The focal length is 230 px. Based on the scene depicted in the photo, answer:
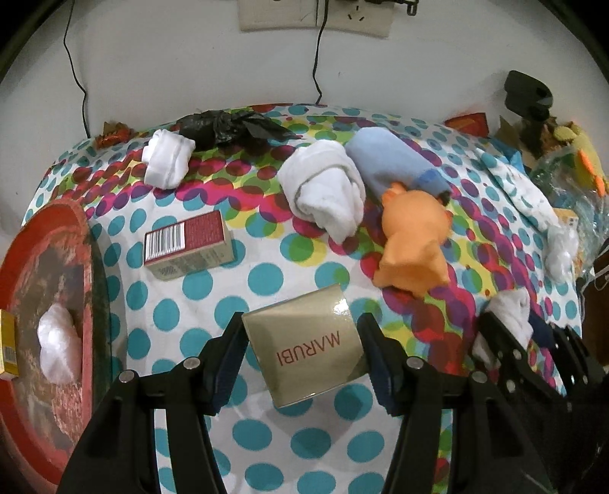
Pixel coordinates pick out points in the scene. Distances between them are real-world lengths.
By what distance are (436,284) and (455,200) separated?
12.6 cm

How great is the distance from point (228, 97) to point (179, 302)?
26.5cm

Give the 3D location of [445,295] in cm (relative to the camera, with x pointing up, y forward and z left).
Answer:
(-2.9, 15.7, -11.0)

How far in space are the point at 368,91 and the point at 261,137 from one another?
19.1cm

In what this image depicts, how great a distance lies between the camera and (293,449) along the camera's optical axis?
0.11 m

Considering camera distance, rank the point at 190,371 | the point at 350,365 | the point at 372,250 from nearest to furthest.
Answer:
1. the point at 190,371
2. the point at 350,365
3. the point at 372,250

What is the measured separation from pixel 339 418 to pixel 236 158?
238 mm

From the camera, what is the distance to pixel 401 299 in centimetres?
15.5

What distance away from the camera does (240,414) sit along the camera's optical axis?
0.12 meters

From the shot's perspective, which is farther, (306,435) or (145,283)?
(145,283)

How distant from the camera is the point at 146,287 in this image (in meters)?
0.15

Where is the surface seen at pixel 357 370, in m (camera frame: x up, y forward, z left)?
(-0.048, 0.090, -0.023)

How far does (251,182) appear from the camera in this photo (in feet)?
0.65

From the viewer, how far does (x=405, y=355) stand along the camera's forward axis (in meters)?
0.08

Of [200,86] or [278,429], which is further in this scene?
[200,86]

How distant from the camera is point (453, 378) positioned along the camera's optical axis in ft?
0.22

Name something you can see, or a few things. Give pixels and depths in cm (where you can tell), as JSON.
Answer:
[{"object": "black bag", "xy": [228, 127], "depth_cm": 17.9}, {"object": "white crumpled wad", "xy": [59, 342]}, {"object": "yellow packet", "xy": [7, 346]}, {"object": "blue sock", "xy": [396, 163], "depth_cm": 15.8}, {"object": "red round tray", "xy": [34, 304]}, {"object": "dotted tablecloth", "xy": [266, 274], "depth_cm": 16.2}]

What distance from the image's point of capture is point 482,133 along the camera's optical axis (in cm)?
26.8
